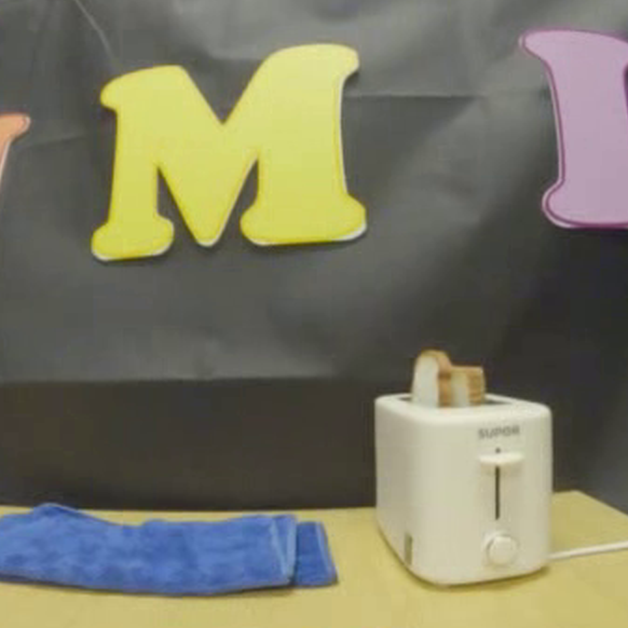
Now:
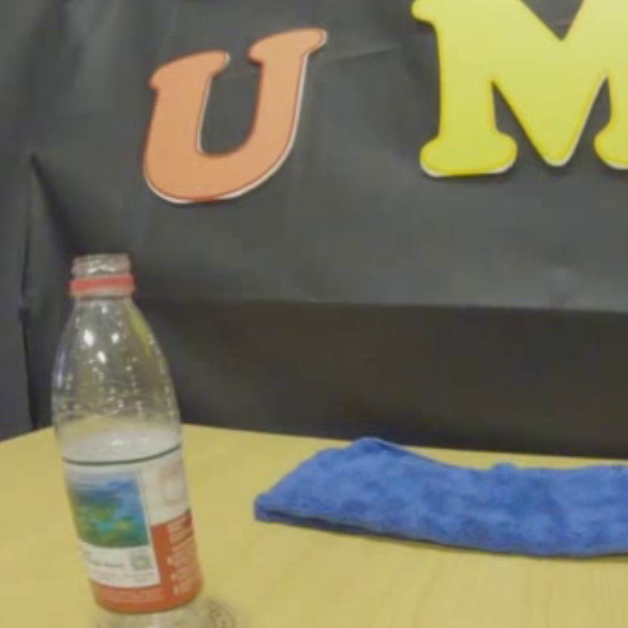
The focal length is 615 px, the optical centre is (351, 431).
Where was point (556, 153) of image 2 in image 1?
[207, 234]
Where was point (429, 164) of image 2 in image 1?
[99, 249]
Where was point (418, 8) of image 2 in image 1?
[106, 95]
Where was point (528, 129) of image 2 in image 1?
[184, 212]
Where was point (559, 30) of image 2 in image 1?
[223, 114]
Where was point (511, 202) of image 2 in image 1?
[168, 280]
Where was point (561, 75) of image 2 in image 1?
[218, 158]
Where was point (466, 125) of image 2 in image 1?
[132, 210]
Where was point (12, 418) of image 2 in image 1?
out of view
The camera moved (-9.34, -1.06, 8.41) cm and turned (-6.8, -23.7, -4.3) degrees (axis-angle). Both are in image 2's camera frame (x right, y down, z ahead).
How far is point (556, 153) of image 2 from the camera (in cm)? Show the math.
Match in image 1: (207, 234)
Lens distortion: too large to triangulate
Estimated depth ≈ 62.3 cm
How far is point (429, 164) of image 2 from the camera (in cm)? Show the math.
Match in image 1: (99, 249)
Lens distortion: too large to triangulate
Estimated depth ≈ 70.4 cm
